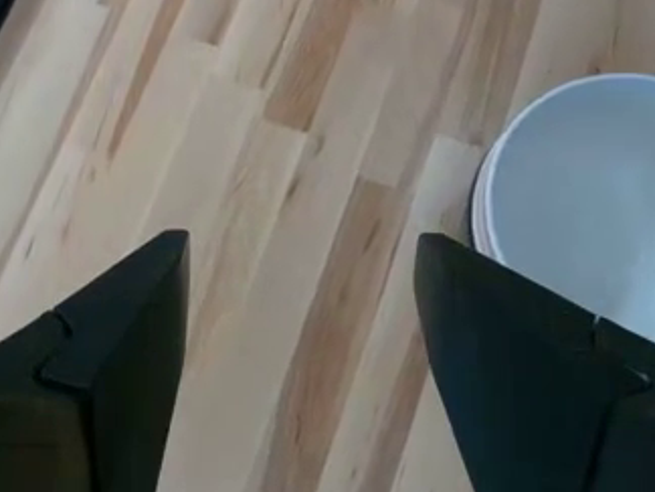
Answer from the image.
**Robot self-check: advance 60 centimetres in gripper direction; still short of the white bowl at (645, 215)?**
no

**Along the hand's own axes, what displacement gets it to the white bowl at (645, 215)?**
right: 22.5 centimetres / down: 11.5 centimetres / forward: 26.1 centimetres

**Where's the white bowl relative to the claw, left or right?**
right

